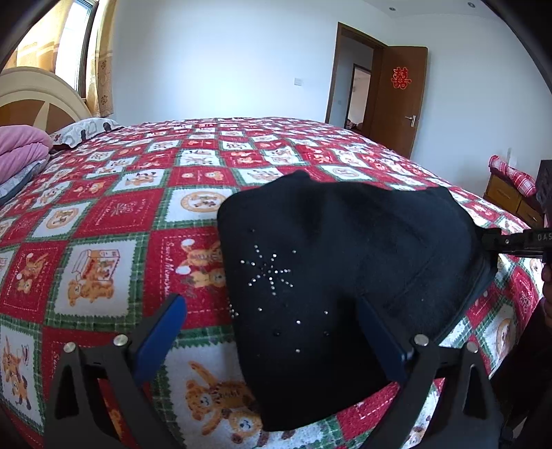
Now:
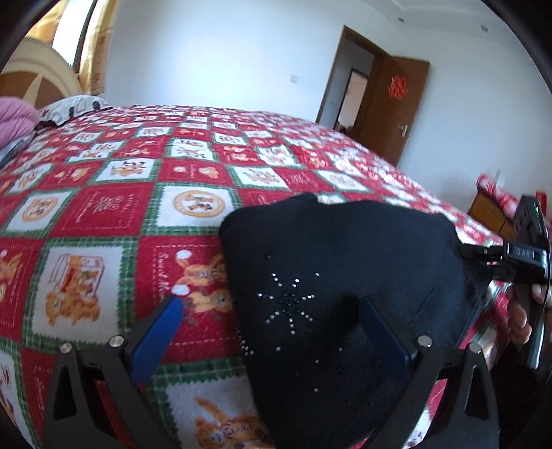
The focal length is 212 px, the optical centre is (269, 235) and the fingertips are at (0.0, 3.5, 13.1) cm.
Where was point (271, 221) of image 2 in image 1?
[261, 205]
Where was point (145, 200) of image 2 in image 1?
[156, 202]
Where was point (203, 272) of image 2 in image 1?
[204, 255]
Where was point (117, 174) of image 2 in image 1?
[131, 184]
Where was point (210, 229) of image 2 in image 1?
[212, 221]
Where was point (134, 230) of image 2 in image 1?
[146, 226]
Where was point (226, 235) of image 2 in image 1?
[220, 219]
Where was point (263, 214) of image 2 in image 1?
[251, 197]
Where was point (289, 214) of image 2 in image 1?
[277, 197]
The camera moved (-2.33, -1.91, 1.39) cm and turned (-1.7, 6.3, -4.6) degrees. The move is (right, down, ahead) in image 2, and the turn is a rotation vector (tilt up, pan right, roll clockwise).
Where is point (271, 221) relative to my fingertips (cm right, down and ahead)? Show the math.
Same point in image 1: (261, 205)
Lens distortion: small
Without the rotation = (261, 205) rotated by (1.7, -6.3, 4.6) degrees = (240, 197)
Shift in x = 240 − 271 = -31 px
Pixels from centre = 240 − 269 = -29 px
Depth = (focal length × move right − pixels from centre × move ahead) / shift = (212 × (-2.33) − (-29) × 1.39) / (-31) = (-493.96 − (-40.31)) / (-31) = -453.65 / (-31) = 14.6 cm
Right of the camera = (x − centre x) × depth / focal length = (271 − 269) × 14.6 / 212 = 0.1 cm
Down from the camera = (y − centre y) × depth / focal length = (221 − 235) × 14.6 / 212 = -1.0 cm
From the fingertips = (right, down, depth) − fingertips = (0.1, -1.0, 14.6) − (0.0, 3.5, 13.1) = (0.1, -4.5, 1.5) cm
Would the fingertips close on that exact spot? no
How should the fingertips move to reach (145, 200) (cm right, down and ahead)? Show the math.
Same point in image 1: (156, 202)
Lens distortion: too large to triangulate
Depth by eye ≈ 18.0 cm
Right of the camera ≈ -12.2 cm
Down from the camera ≈ -3.5 cm
From the fingertips = (right, down, depth) − fingertips = (-12.2, -3.5, 18.0) − (0.0, 3.5, 13.1) = (-12.2, -7.0, 4.9) cm
Would the fingertips close on that exact spot? no
